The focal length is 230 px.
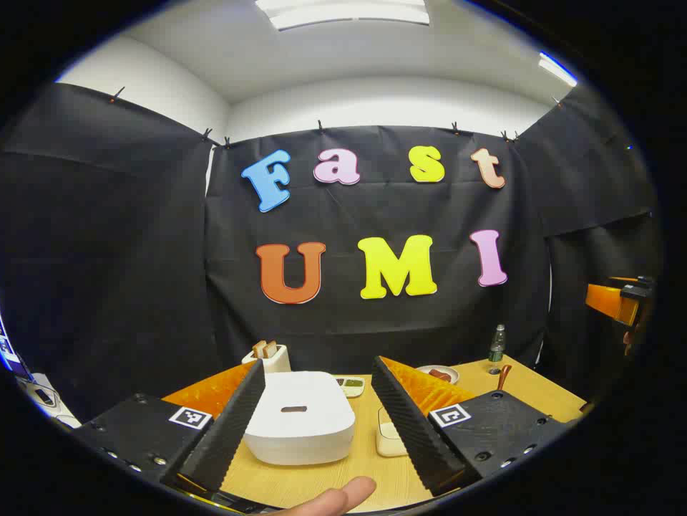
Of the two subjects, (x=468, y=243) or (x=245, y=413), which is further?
(x=468, y=243)

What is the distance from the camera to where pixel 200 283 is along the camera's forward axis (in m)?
0.839

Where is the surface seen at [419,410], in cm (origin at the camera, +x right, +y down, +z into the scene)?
(3.3, 6.9, 7.0)

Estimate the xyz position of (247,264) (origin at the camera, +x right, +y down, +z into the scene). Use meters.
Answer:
(-0.418, 0.033, 0.940)

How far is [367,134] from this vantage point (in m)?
1.027

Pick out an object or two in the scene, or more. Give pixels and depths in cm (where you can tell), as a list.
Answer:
- wooden table (311, 481)
- white rice cooker (300, 426): 27.9 cm

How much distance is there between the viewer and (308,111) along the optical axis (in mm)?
1373

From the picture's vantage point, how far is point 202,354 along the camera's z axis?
30.29 inches

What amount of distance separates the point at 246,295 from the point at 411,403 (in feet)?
3.133

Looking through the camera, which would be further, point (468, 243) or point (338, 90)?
point (338, 90)

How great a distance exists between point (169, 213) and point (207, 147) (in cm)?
47.7

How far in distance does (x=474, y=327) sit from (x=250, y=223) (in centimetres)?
115.4

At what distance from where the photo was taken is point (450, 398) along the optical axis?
0.076 metres

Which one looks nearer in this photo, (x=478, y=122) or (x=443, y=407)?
(x=443, y=407)

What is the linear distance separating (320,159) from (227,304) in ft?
2.900

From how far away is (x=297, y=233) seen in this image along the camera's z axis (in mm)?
975

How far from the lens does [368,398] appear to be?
0.609 m

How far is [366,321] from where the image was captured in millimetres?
914
